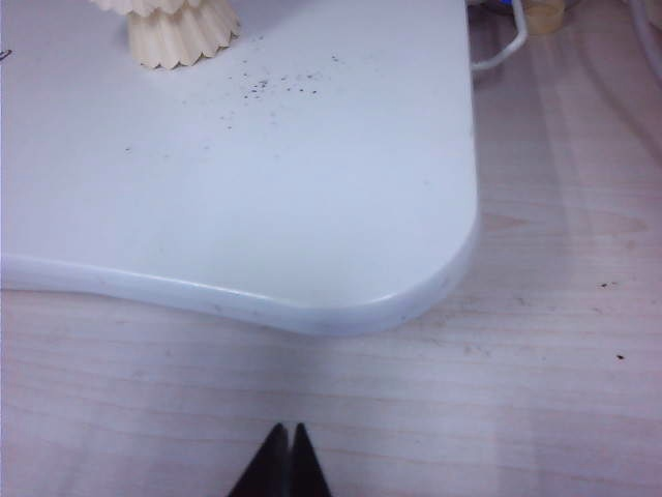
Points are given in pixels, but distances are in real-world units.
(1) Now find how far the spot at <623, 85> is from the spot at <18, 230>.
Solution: 32.6 centimeters
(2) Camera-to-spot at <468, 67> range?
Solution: 21.5 centimeters
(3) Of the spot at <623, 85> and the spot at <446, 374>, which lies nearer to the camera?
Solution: The spot at <446, 374>
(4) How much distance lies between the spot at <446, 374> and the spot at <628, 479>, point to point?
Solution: 6.6 centimeters
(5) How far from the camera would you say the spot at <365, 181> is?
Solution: 17.6 centimeters
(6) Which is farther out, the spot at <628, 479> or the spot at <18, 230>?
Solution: The spot at <18, 230>
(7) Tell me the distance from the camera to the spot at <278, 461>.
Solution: 8.5 centimeters
